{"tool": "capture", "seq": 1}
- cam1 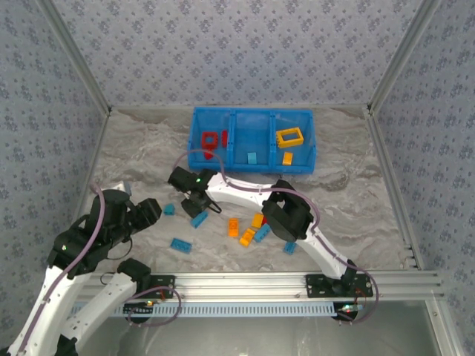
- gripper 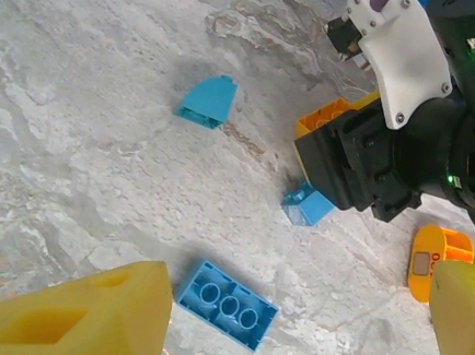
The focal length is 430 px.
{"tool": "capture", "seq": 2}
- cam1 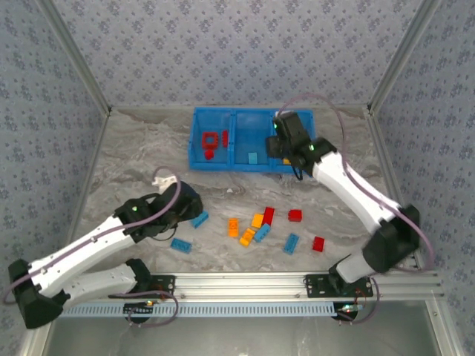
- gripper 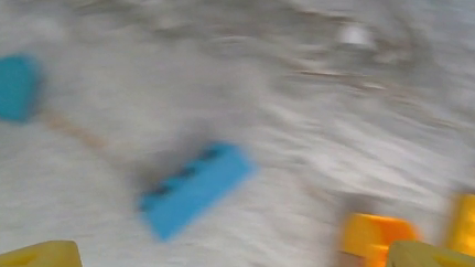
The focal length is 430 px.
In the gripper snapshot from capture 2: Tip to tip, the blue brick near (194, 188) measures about 6.1 cm.
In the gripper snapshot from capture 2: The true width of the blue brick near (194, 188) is 2.5 cm.
